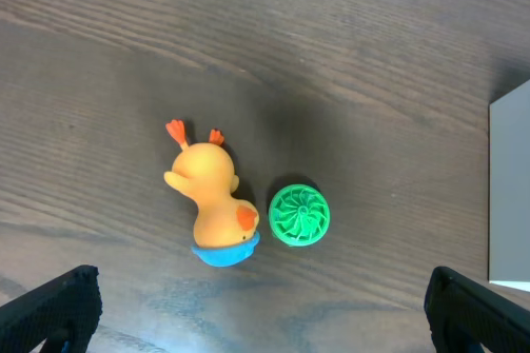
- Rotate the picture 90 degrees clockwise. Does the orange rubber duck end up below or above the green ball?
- Above
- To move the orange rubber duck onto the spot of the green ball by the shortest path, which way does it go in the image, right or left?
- Right
